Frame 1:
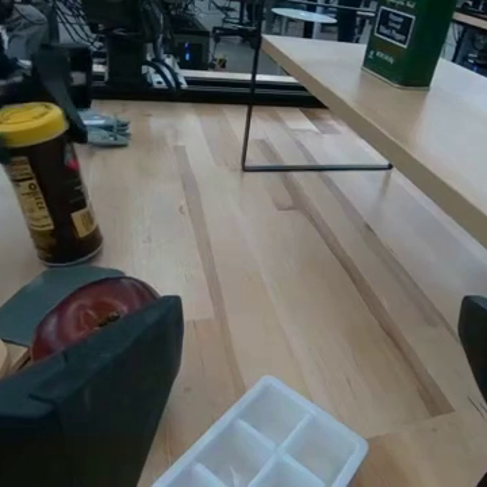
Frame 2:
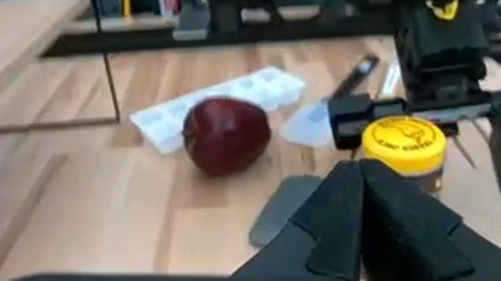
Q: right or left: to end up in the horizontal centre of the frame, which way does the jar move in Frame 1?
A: Right
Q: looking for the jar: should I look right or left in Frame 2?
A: Right
